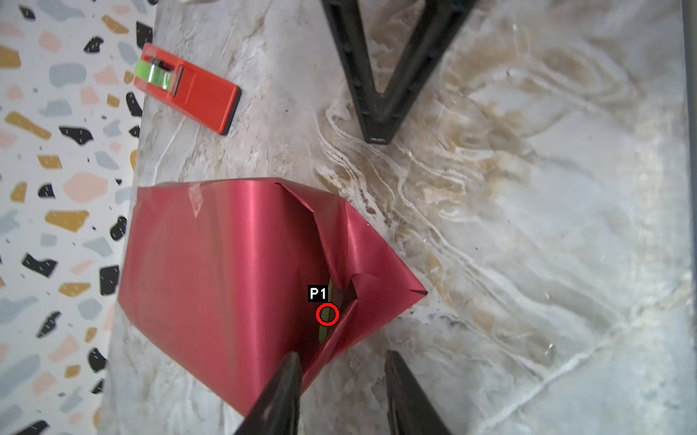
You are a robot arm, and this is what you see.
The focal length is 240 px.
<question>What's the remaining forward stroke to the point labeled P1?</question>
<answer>That'd be 8.2 cm.</answer>
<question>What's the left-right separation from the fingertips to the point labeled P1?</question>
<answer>Maybe 1.1 cm to the left.</answer>
